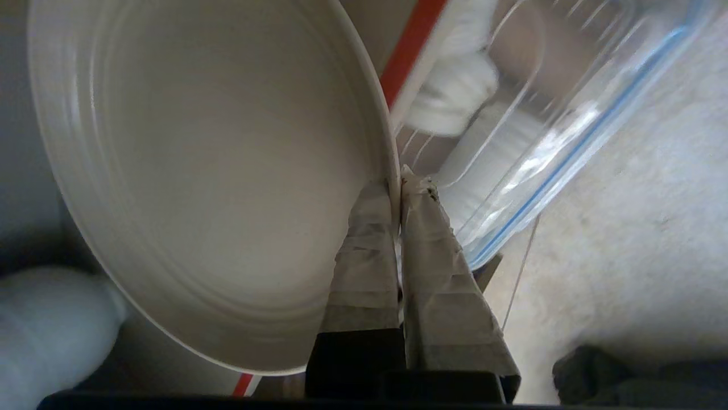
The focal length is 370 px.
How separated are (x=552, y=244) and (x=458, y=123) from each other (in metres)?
0.380

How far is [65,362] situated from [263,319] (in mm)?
221

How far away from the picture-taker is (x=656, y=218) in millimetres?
521

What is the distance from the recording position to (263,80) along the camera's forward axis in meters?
0.159

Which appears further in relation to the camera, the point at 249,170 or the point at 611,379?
the point at 611,379

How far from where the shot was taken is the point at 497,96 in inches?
13.10

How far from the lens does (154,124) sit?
0.193 m

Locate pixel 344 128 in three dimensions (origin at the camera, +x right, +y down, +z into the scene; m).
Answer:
(-0.008, -0.030, 0.144)

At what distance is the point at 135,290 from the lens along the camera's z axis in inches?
7.94

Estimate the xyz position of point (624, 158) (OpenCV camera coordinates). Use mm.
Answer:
(370, -69, 520)

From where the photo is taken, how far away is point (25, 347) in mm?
265

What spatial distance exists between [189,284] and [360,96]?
146mm

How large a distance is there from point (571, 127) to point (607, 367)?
475 mm

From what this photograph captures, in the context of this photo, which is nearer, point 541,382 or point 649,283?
point 649,283

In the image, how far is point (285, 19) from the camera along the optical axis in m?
0.138

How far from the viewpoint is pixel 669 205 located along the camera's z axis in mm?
508

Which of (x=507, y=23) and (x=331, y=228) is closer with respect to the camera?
(x=331, y=228)

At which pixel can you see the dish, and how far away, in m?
(204, 170), 0.194 m
